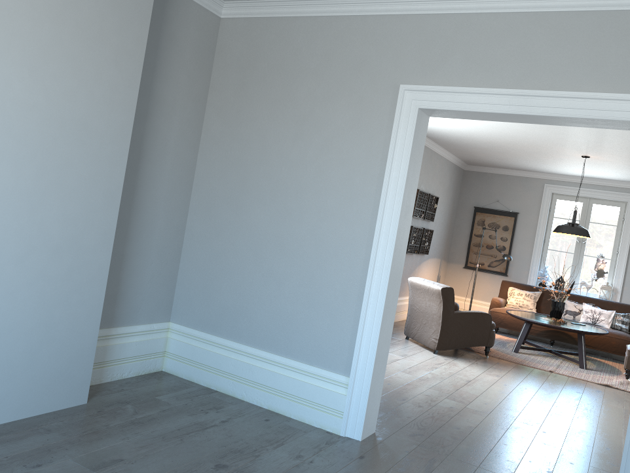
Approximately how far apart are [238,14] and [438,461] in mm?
3306

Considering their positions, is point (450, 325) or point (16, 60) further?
point (450, 325)

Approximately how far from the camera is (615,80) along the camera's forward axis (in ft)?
9.89

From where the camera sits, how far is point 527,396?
5431mm

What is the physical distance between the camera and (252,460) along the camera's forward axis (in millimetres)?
3053

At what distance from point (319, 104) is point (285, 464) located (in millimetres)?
2230

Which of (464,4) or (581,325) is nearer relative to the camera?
(464,4)

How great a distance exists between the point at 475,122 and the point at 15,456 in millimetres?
5784

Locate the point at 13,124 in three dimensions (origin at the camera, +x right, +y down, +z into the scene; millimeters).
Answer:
(-1434, -531, 2772)

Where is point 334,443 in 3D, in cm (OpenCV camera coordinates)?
(12, 123, 346)

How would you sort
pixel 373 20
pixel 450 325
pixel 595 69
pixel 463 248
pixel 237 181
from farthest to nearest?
1. pixel 463 248
2. pixel 450 325
3. pixel 237 181
4. pixel 373 20
5. pixel 595 69

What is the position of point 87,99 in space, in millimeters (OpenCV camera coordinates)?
(-1213, -732, 3102)

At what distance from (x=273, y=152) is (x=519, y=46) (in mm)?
1705

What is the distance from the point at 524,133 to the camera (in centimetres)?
698

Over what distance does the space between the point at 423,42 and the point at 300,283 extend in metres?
1.71

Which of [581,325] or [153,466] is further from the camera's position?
[581,325]

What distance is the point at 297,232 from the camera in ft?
12.8

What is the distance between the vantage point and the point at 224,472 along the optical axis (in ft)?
9.40

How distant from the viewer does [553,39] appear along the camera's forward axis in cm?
318

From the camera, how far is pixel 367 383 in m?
3.57

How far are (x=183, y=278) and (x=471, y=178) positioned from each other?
7.44 m

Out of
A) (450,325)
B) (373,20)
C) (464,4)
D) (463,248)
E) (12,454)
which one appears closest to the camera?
(12,454)

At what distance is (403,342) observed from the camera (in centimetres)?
703
